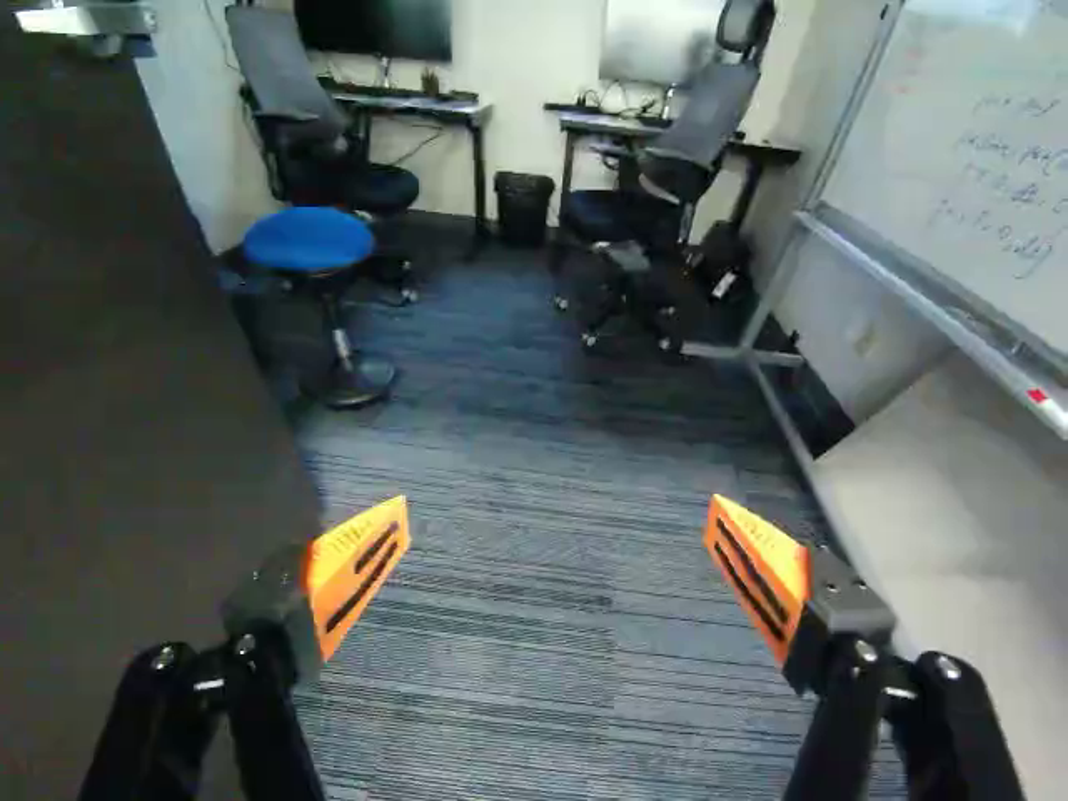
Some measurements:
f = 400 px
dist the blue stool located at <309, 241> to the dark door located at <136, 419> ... 0.779m
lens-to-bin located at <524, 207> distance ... 2.525m
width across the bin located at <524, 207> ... 0.310m
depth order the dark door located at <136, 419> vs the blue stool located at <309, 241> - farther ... the blue stool
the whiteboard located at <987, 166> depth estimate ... 0.754m
